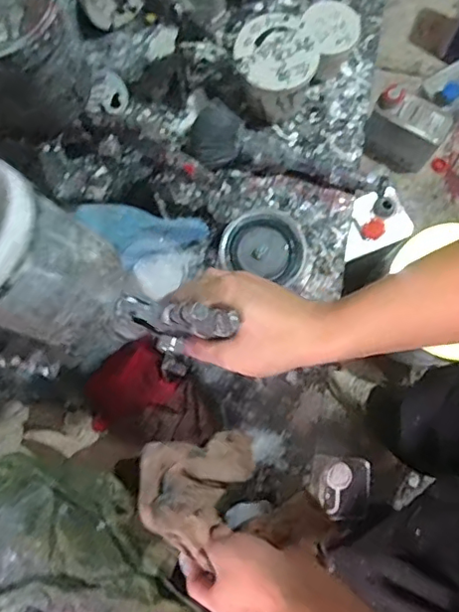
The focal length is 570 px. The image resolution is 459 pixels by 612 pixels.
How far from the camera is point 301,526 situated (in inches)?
21.28

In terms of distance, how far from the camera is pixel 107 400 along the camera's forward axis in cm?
66.9

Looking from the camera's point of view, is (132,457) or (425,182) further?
(425,182)

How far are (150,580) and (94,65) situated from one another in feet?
1.984

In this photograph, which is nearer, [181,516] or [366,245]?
[181,516]

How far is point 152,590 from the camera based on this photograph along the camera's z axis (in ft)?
1.984

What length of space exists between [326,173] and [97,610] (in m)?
0.537

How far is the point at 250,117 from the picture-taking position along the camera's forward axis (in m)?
0.701

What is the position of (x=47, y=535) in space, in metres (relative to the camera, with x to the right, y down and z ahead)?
(-0.183, 0.231, 0.600)

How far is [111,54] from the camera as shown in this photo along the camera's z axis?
0.723 m

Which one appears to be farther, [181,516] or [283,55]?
[283,55]

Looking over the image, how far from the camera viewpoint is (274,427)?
66.4 centimetres

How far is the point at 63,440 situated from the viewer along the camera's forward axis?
65.0cm

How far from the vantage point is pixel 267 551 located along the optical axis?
0.483m

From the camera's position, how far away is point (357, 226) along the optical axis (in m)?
1.064

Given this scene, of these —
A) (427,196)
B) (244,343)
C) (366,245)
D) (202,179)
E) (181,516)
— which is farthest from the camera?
(427,196)

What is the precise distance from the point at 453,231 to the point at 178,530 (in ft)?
2.563

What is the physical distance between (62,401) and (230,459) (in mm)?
218

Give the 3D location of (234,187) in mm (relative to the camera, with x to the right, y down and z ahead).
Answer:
(8, -147, 696)

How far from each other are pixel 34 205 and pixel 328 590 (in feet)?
1.156

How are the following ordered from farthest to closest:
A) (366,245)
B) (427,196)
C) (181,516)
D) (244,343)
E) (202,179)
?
(427,196), (366,245), (202,179), (181,516), (244,343)

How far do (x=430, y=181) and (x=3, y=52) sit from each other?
117.4 cm

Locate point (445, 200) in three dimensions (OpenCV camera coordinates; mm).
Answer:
(519, -254, 1332)
